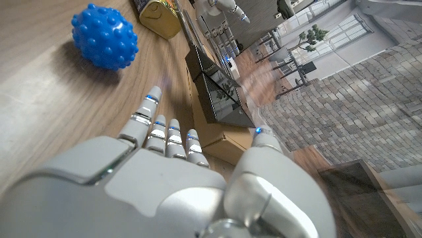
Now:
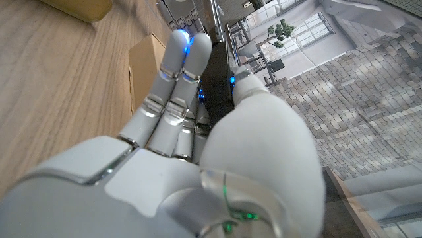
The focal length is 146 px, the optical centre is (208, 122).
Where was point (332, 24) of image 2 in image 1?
[370, 23]
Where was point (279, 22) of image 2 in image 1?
[311, 28]
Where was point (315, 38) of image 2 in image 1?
[350, 38]
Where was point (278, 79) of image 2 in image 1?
[309, 80]
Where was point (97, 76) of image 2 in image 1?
[173, 71]
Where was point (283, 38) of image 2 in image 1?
[316, 42]
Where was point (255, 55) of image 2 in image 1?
[286, 60]
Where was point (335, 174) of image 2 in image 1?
[369, 167]
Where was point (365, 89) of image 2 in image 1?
[408, 84]
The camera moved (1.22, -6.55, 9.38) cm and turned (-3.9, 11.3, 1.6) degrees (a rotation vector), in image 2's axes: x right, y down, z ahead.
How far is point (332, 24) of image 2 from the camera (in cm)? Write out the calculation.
In image 1: (370, 23)
Lens distortion: small, but non-square pixels can throw off triangulation
Depth by eye ≈ 68.4 cm
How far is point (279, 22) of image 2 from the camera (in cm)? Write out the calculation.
In image 1: (311, 28)
Lens distortion: small, but non-square pixels can throw off triangulation
Depth by eye ≈ 83.3 cm
